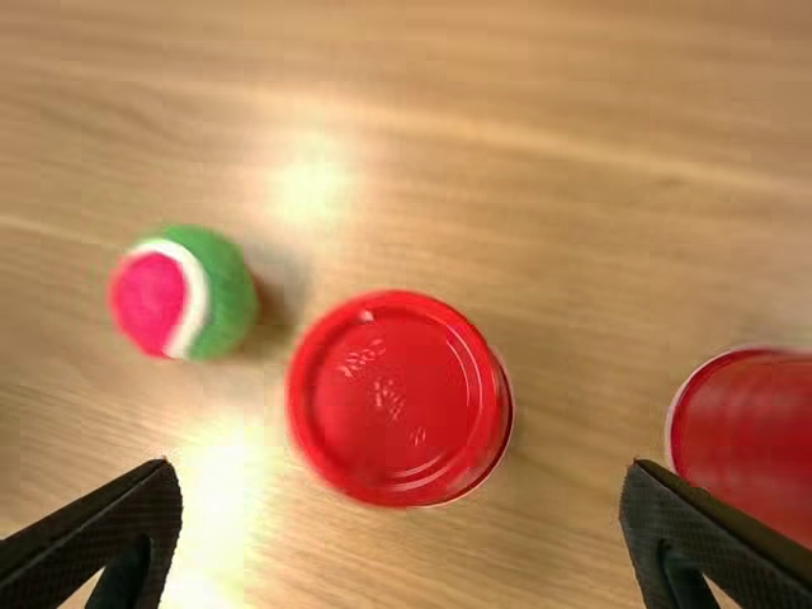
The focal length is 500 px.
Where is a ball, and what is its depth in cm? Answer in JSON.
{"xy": [182, 292], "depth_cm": 21.3}
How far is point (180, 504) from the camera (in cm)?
9.8
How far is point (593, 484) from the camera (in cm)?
23.4
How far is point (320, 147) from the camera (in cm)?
28.7
